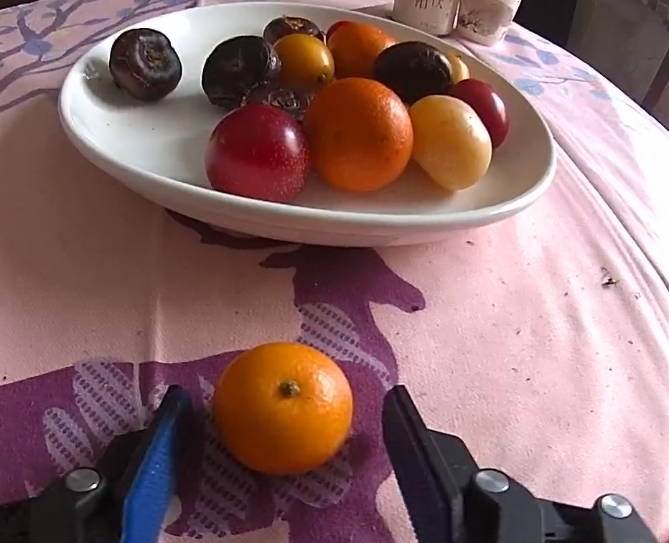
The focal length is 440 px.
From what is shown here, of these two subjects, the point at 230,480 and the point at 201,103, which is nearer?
the point at 230,480

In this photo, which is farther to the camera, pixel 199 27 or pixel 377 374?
pixel 199 27

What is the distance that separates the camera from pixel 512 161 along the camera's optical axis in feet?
0.69

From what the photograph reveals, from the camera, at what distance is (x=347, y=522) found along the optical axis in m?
0.11

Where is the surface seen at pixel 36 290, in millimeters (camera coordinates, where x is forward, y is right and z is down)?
(135, -108, 6)

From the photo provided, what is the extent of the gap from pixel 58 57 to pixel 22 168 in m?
0.17

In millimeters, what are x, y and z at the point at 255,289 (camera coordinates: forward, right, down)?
(154, -28, 6)

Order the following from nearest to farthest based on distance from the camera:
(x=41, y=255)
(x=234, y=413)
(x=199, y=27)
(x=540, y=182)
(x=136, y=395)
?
1. (x=234, y=413)
2. (x=136, y=395)
3. (x=41, y=255)
4. (x=540, y=182)
5. (x=199, y=27)

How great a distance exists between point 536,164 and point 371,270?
0.10m

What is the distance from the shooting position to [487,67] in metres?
0.26

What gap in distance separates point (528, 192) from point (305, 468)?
0.13 m

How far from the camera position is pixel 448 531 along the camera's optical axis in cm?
6.8

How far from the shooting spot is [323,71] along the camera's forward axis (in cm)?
21.6

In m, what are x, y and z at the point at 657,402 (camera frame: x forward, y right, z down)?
(0.147, 0.142, 0.053)

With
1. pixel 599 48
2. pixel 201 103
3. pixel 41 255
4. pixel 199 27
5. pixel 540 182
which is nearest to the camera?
pixel 41 255

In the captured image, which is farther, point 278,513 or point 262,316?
point 262,316

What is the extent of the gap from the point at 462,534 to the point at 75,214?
0.583 ft

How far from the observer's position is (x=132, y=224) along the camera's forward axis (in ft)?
0.54

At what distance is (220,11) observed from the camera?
27.0 cm

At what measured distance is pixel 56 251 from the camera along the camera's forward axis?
0.15 m

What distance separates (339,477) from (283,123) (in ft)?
0.38

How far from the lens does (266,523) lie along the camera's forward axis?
0.10 m

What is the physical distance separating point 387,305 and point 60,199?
146 mm
